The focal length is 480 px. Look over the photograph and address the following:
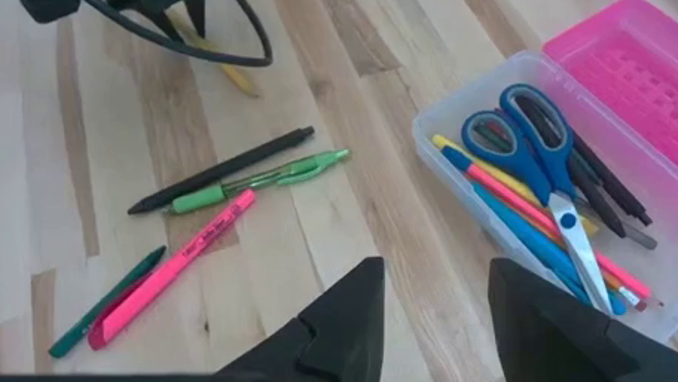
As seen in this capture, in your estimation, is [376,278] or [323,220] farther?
[323,220]

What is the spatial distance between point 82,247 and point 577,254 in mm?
335

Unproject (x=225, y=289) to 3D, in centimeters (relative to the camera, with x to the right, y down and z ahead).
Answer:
(-7.4, 6.5, 32.9)

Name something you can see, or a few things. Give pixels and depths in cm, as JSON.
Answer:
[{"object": "green pen", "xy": [257, 179], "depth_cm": 36.6}, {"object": "green marker", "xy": [110, 300], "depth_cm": 32.6}, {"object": "supply box", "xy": [568, 205], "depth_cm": 31.9}, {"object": "pink marker", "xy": [177, 268], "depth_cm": 33.2}, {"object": "black pen", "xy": [220, 167], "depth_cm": 37.2}]

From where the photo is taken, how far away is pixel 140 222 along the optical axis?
0.357m

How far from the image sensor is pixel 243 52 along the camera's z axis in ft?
1.438

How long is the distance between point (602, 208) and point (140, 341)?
321 mm

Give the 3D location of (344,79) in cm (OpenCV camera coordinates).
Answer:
(0.6, -9.6, 41.8)

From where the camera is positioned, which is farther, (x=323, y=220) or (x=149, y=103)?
(x=149, y=103)

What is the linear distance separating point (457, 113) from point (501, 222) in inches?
4.15

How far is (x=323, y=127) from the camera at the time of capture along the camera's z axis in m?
0.393

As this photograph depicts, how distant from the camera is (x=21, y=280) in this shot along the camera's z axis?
33.9cm

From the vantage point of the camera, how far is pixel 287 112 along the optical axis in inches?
15.82

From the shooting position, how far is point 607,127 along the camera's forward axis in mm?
344

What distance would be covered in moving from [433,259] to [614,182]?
0.148 m

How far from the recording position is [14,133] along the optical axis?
0.402m

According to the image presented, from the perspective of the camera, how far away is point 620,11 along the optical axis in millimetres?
415

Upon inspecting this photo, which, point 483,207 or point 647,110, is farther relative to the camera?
point 647,110
